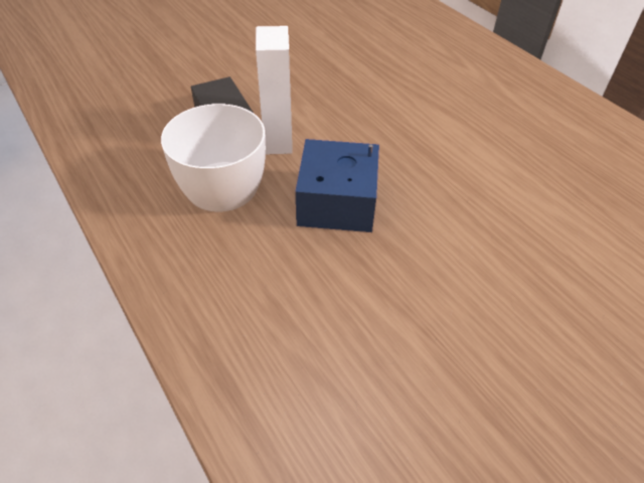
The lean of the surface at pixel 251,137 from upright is 7°.
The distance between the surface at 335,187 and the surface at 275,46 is 17cm.
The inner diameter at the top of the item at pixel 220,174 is 11cm.
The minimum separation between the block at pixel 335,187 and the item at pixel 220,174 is 4cm.
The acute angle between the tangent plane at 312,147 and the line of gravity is 90°.
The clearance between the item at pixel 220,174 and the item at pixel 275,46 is 2cm.
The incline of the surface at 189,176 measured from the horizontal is 87°.
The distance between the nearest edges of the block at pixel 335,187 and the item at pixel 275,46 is 4cm.
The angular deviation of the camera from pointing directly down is 41°.
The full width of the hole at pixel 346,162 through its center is 2cm.
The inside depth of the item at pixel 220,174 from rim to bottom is 8cm.
